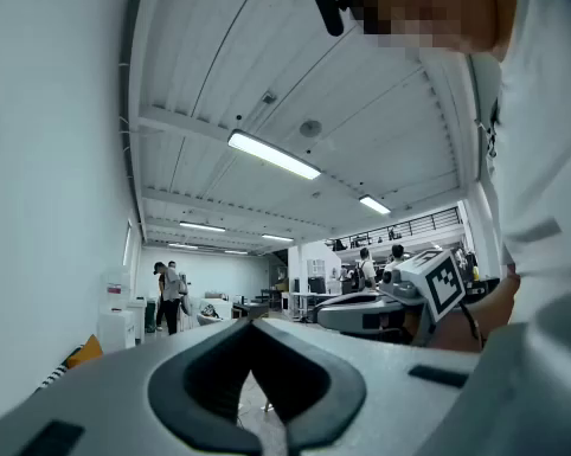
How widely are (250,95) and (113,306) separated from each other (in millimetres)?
2822

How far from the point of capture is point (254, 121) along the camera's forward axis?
192.4cm

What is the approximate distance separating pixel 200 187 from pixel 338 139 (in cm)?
272.1

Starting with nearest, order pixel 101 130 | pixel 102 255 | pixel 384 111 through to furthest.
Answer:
1. pixel 101 130
2. pixel 102 255
3. pixel 384 111

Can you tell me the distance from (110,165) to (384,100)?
325.7cm

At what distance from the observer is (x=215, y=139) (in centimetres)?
184.9

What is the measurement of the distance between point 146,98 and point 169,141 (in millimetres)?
818

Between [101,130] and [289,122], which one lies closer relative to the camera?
[101,130]

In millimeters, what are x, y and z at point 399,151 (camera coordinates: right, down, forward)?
(1885, -1241, 2643)

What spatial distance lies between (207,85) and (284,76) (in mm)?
745

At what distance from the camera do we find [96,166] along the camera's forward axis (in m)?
1.04

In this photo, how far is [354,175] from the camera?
3.31m

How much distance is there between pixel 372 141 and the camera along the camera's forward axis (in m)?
2.46

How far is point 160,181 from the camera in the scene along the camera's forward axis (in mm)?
2938

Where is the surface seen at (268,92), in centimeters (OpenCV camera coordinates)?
(-12.5, -138.2, 158.6)

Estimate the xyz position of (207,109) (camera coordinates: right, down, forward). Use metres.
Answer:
(-0.799, -1.327, 1.641)

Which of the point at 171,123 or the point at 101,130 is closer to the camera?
the point at 101,130

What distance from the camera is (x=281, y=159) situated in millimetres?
1999

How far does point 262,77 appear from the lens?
1.41m

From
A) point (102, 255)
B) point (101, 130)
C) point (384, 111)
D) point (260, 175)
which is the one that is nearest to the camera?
point (101, 130)

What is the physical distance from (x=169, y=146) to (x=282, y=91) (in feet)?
5.75

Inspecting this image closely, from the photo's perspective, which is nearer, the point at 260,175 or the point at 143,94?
the point at 143,94

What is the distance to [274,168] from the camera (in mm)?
2992
